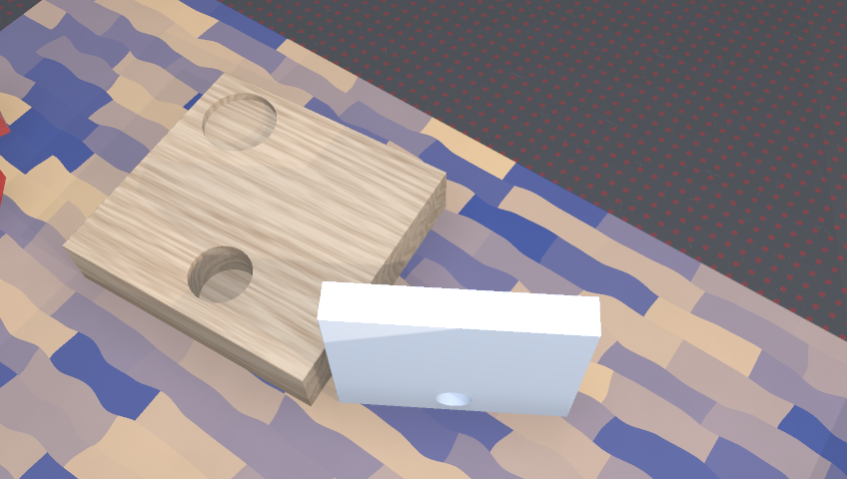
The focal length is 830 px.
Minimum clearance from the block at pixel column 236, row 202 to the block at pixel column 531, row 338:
0.4 cm
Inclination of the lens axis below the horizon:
59 degrees
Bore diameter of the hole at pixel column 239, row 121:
5.3 cm
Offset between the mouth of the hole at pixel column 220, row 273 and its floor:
3.1 cm
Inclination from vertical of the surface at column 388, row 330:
0 degrees
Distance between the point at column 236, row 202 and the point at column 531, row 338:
23.5 cm
